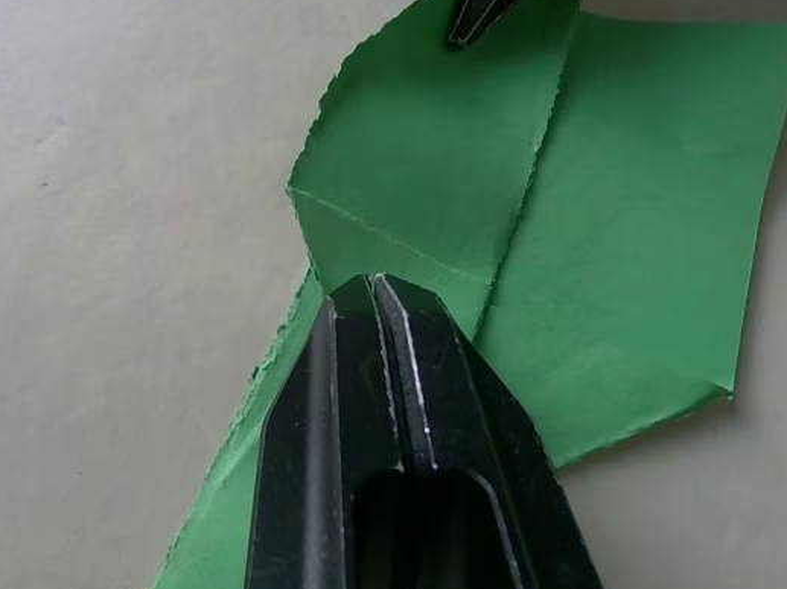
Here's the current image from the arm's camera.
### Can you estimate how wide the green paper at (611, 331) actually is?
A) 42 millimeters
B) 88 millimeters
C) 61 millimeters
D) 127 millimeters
A

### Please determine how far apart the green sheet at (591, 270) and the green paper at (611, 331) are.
12 millimeters.

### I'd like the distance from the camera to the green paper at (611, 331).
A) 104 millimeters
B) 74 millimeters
A

